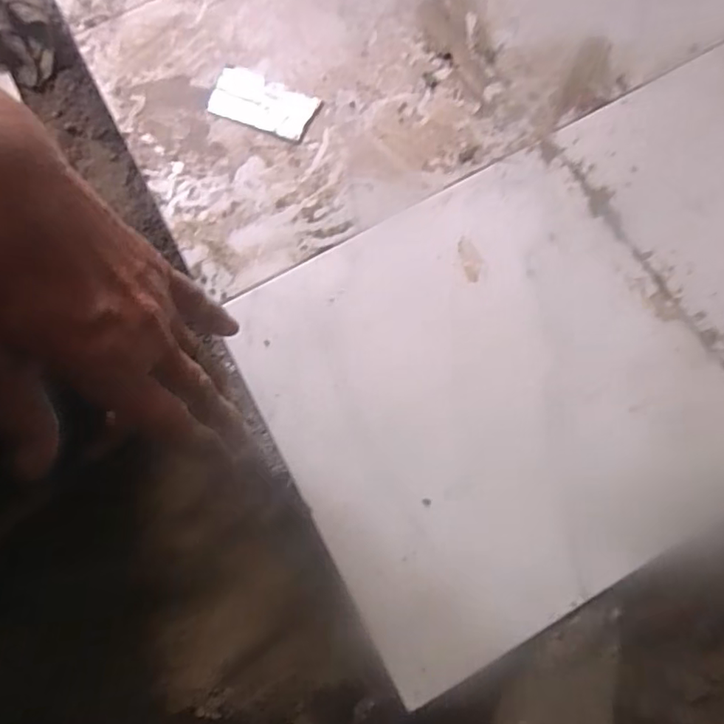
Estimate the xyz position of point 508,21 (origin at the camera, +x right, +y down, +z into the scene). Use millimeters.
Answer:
(171, -398, 638)

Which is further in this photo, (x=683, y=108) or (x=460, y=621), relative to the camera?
(x=683, y=108)

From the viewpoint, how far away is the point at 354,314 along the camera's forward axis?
55.5 cm

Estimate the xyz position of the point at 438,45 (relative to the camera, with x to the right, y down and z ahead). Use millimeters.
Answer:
(89, -365, 634)

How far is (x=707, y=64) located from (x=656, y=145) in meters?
0.128

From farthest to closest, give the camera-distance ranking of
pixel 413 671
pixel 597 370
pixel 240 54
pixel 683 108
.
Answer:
pixel 240 54 → pixel 683 108 → pixel 597 370 → pixel 413 671

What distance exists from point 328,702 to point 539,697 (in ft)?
0.595

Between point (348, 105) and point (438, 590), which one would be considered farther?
point (348, 105)

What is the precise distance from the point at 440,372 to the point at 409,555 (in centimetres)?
16.7

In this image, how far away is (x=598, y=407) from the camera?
0.511 m

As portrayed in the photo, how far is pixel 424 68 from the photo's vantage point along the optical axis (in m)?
0.627

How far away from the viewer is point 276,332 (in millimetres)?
556

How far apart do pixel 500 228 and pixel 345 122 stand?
21.1 cm

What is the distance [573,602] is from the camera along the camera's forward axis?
47.2cm

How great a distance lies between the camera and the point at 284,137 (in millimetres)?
614

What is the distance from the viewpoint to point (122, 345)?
23.8 cm

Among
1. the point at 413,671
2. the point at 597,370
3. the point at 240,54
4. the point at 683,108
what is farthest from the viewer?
the point at 240,54

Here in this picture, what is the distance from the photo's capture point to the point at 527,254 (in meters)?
0.556

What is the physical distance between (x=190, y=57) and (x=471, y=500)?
1.913 ft

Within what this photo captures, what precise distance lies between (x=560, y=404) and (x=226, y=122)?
466mm

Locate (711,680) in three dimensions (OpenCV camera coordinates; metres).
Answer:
(0.314, 0.284, 0.504)

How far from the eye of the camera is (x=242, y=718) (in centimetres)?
52.0

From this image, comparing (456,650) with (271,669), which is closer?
(456,650)
